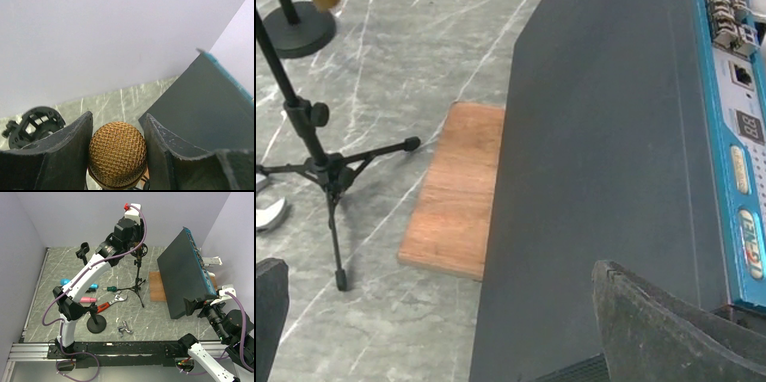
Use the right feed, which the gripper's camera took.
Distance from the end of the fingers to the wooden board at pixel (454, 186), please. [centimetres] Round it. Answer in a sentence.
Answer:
The straight-line distance between the gripper tips and the wooden board at pixel (454, 186) is 42 cm.
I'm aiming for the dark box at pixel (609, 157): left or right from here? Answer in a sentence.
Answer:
To bring the tool in line with the dark box at pixel (609, 157), nudge it right.
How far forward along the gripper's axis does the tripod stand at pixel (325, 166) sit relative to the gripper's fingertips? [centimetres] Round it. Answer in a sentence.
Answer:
Along where the gripper points, the separation between its tips and the tripod stand at pixel (325, 166) is 28 cm.
